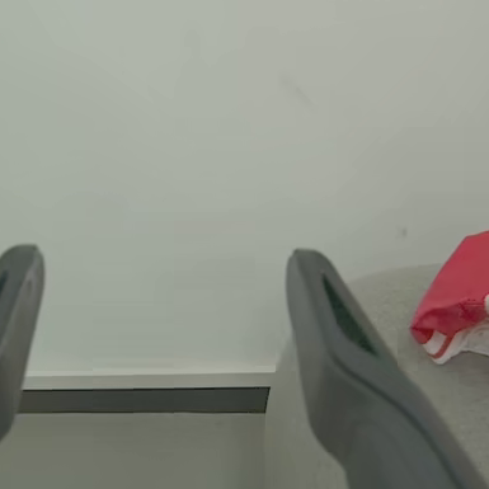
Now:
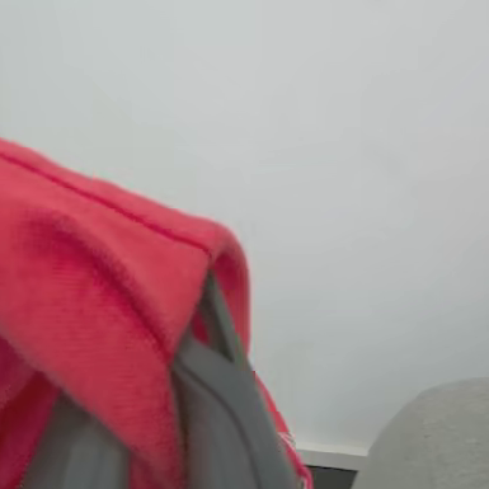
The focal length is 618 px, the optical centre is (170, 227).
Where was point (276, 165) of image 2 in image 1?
[180, 97]
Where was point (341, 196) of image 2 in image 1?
[244, 123]
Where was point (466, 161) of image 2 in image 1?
[357, 81]
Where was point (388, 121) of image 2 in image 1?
[282, 46]
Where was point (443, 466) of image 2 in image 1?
hidden
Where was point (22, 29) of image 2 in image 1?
out of view
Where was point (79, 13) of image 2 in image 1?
out of view
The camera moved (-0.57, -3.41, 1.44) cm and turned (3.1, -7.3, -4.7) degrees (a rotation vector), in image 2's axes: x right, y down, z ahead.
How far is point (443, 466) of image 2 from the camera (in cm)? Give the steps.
In image 1: hidden, so can't triangulate
Depth ≈ 37.2 cm
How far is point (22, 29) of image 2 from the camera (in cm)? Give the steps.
In image 1: out of view, so can't triangulate
Depth ≈ 64.4 cm
